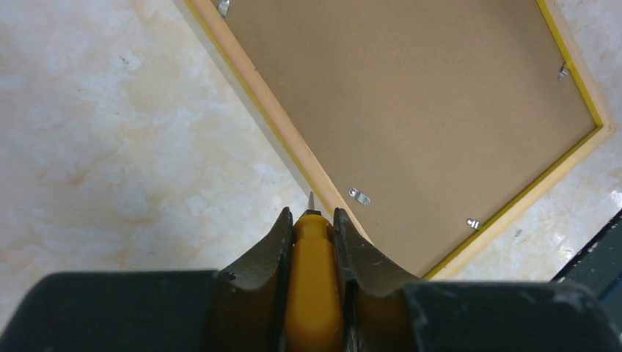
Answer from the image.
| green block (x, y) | not visible |
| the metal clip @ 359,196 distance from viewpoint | 0.304 meters |
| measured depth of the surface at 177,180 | 0.270 meters |
